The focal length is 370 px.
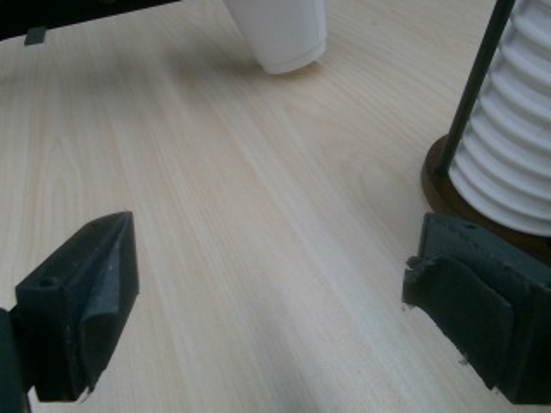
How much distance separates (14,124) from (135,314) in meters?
0.22

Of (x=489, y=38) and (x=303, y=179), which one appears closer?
(x=489, y=38)

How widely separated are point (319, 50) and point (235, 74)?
75 mm

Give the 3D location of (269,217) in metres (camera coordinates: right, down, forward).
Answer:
(-0.004, 0.007, 0.219)

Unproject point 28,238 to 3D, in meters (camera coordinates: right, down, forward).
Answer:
(-0.146, 0.019, 0.208)

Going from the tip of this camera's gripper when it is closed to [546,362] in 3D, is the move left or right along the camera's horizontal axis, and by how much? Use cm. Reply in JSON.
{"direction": "right", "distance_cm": 5.0}

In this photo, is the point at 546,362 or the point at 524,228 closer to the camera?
the point at 546,362

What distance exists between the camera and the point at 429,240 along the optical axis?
98 millimetres

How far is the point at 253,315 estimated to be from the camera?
0.583 ft

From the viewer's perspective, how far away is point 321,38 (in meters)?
0.31

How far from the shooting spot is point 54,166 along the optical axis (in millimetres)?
250

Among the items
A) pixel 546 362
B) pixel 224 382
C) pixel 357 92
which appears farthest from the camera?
pixel 357 92

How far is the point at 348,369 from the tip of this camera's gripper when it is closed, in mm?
85

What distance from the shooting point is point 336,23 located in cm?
39.9

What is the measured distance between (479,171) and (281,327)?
0.12 meters

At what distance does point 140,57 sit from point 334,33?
0.642ft

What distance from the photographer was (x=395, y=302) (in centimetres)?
18.3

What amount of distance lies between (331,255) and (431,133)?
0.13 meters

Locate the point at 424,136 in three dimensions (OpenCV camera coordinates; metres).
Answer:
(0.102, -0.048, 0.268)

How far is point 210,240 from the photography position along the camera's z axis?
0.21 m

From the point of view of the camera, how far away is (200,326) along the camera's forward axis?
174mm

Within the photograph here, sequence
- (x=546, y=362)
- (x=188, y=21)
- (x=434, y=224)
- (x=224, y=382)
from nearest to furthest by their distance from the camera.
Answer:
(x=546, y=362), (x=434, y=224), (x=224, y=382), (x=188, y=21)

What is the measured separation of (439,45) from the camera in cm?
35.8

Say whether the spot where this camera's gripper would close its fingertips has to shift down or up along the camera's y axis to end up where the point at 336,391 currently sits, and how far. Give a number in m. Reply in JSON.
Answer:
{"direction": "down", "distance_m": 0.068}

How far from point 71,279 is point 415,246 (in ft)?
0.59

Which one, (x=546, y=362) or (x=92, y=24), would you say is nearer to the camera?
(x=546, y=362)

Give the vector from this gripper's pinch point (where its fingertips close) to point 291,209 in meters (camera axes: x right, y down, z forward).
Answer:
(0.011, -0.007, 0.111)
